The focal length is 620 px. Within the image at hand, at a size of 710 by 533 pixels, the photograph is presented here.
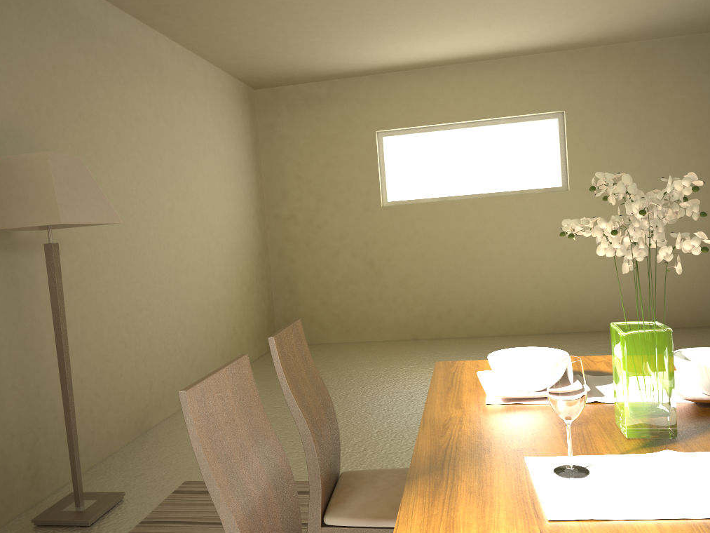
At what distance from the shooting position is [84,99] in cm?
393

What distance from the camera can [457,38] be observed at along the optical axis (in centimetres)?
577

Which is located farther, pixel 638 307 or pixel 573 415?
pixel 638 307

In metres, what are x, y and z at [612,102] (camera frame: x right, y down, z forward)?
(2.69, -1.71, 6.48)

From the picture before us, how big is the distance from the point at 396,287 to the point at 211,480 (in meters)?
5.83

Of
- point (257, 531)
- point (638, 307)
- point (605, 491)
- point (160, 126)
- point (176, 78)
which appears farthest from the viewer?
point (638, 307)

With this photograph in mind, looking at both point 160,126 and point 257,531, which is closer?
point 257,531

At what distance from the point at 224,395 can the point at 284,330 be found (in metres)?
0.54

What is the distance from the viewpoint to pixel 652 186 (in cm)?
647

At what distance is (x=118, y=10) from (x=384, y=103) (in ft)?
10.5

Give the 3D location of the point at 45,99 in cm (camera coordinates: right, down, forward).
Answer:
(-177, -95, 356)

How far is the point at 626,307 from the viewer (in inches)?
260

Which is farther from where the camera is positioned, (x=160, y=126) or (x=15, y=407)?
(x=160, y=126)

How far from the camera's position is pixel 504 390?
1.84 m

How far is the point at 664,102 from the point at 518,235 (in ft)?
6.50

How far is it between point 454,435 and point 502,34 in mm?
5071

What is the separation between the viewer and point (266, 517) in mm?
1390

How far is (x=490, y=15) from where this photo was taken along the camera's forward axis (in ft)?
17.1

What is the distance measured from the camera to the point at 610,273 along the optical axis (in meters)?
6.61

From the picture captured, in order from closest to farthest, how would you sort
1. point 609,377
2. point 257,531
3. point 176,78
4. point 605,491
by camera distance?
point 605,491, point 257,531, point 609,377, point 176,78

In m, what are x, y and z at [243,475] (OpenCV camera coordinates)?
(-0.24, 0.46, 1.36)

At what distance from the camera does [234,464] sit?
4.42 feet

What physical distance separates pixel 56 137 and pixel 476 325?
472 centimetres
